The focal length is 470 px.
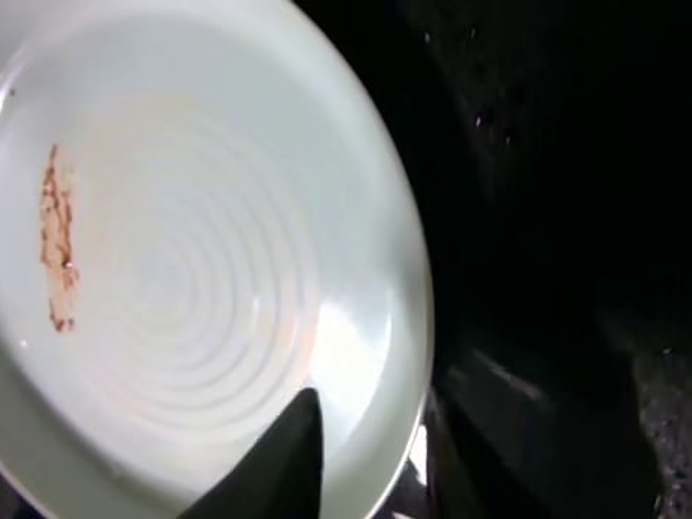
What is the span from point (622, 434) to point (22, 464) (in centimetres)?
21.1

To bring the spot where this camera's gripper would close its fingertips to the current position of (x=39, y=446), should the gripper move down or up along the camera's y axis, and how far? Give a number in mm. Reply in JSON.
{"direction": "down", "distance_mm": 39}

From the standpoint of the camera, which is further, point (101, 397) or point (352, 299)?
point (101, 397)

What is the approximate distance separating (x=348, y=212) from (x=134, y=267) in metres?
0.08

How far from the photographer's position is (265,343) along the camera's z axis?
14.1cm

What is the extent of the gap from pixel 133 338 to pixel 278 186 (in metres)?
0.08

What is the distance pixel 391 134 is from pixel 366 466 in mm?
90

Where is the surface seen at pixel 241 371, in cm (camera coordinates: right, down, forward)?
(-3.2, 3.4, 14.6)

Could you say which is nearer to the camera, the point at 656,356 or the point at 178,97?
the point at 656,356

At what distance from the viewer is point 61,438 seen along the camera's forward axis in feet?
0.61

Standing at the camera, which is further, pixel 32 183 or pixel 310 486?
pixel 32 183

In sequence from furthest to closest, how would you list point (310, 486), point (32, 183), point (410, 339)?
point (32, 183) > point (410, 339) > point (310, 486)

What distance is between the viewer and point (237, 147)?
0.13 m

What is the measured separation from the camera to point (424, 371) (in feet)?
0.39

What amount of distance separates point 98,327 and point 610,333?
161 millimetres

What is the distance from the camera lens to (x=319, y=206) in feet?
0.41

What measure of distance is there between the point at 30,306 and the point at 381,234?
0.480ft

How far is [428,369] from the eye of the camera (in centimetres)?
11.8

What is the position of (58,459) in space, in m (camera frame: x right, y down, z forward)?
(-0.111, 0.077, 0.185)

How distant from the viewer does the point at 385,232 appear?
11.9 centimetres

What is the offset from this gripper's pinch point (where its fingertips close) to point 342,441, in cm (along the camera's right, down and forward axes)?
(-0.5, 1.8, 3.9)

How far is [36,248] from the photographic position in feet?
0.57

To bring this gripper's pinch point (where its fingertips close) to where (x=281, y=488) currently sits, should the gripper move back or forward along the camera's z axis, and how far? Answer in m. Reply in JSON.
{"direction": "back", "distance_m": 0.022}

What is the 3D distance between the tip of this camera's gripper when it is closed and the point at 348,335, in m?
0.04

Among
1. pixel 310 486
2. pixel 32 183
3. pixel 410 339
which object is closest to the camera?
pixel 310 486

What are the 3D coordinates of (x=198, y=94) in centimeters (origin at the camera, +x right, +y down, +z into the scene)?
(-4.2, -4.7, 13.4)

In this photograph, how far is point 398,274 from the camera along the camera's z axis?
0.12 meters
